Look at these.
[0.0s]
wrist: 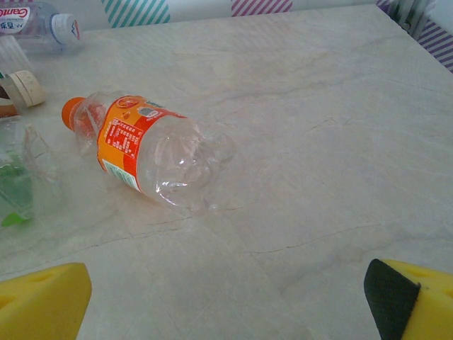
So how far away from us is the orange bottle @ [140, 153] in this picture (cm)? 15.8 cm or so.
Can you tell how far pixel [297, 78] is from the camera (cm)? Pixel [297, 78] sits about 28.5 cm away.
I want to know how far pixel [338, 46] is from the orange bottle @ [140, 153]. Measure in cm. I'd say 27.7 cm.
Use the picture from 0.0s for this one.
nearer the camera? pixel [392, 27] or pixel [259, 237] The closer one is pixel [259, 237].
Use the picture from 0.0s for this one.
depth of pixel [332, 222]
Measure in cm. It's about 17.9 cm away.
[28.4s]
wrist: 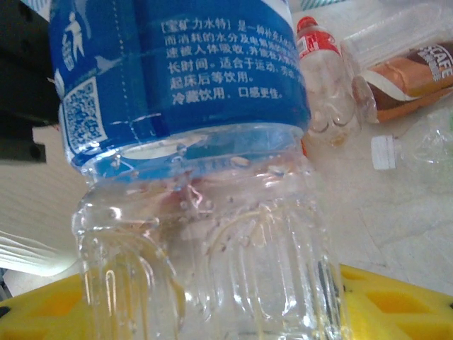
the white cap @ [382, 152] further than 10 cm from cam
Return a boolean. true
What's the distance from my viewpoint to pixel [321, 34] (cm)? I'd estimate 36.7 cm.
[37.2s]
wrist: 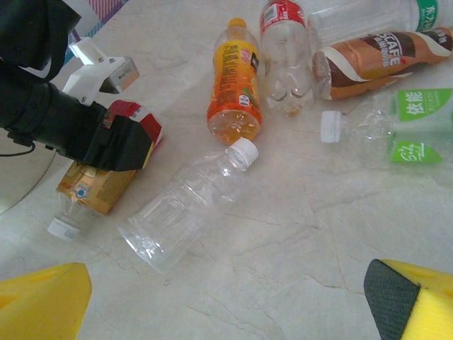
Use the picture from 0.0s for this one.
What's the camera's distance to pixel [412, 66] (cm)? 28.7 cm.
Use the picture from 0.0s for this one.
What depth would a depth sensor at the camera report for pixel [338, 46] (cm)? The depth is 32.0 cm.
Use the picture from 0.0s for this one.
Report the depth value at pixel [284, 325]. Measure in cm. Somewhere near 14.3 cm.
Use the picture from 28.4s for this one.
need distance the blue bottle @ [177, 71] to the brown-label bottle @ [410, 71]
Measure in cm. About 28.8 cm.
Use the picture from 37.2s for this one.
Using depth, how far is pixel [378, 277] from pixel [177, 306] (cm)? Approximately 22.9 cm.
